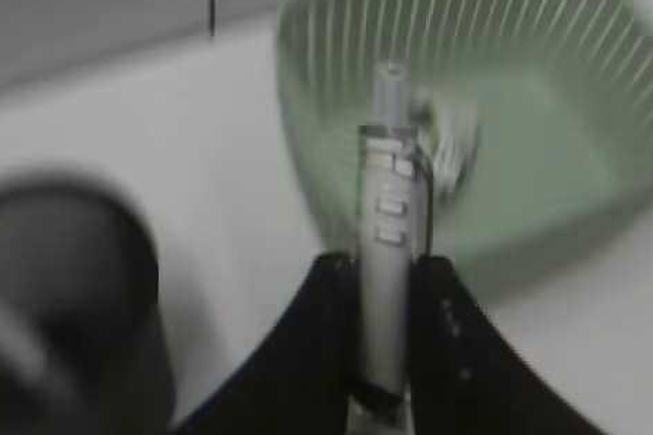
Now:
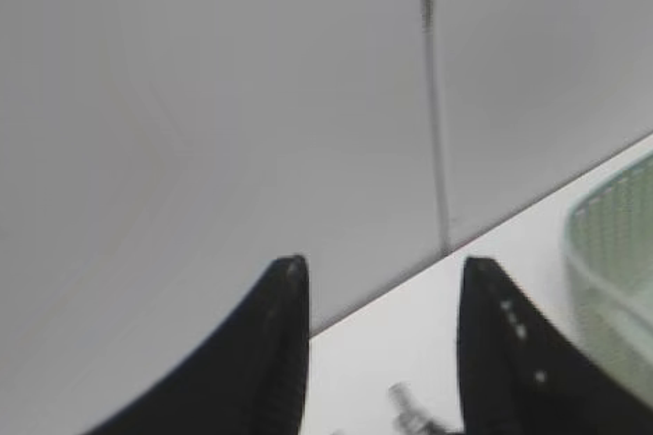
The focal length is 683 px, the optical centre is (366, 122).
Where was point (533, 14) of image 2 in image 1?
out of view
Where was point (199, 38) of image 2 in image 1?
out of view
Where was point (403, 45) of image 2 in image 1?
out of view
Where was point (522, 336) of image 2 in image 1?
on the gripper
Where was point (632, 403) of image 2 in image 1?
on the gripper
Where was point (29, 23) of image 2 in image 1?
out of view
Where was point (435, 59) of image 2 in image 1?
out of view
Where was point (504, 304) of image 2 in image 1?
on the gripper
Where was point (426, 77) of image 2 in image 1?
out of view
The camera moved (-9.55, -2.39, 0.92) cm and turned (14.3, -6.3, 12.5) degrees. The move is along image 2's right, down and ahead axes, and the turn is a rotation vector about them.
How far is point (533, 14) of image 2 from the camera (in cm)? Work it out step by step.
Match in image 1: out of view, so can't triangulate
Estimated depth ~ 37.3 cm
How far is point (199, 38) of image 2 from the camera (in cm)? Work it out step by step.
Match in image 1: out of view, so can't triangulate
Estimated depth ~ 26.7 cm
